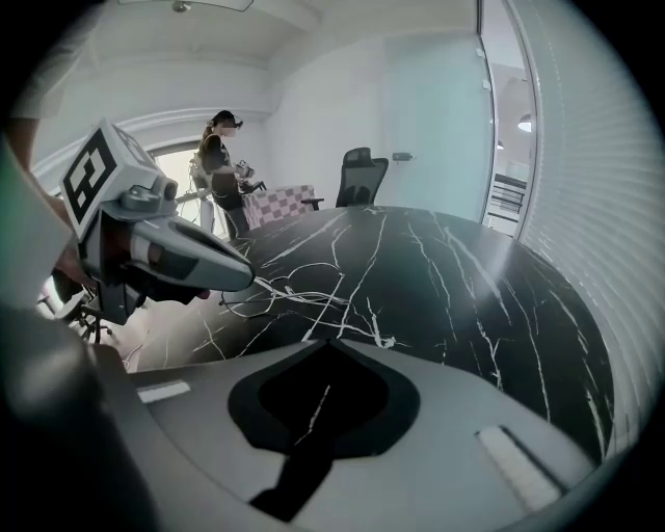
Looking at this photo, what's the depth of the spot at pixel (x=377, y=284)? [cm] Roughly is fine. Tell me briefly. The depth of the spot at pixel (x=377, y=284) is 20 cm.
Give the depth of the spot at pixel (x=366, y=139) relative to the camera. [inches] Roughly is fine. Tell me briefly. The spot at pixel (x=366, y=139) sits 54 in from the camera.
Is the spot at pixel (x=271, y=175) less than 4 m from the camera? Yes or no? Yes.
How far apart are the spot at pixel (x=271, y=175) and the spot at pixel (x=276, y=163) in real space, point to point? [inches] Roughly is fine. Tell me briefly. distance from the spot at pixel (x=271, y=175) to the spot at pixel (x=276, y=163) is roughly 11 in
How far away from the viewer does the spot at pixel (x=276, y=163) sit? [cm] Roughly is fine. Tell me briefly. The estimated depth of the spot at pixel (x=276, y=163) from the camera is 235 cm.
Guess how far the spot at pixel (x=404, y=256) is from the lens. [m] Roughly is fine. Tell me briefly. Seen from the camera, the spot at pixel (x=404, y=256) lies at a depth of 0.25 m.
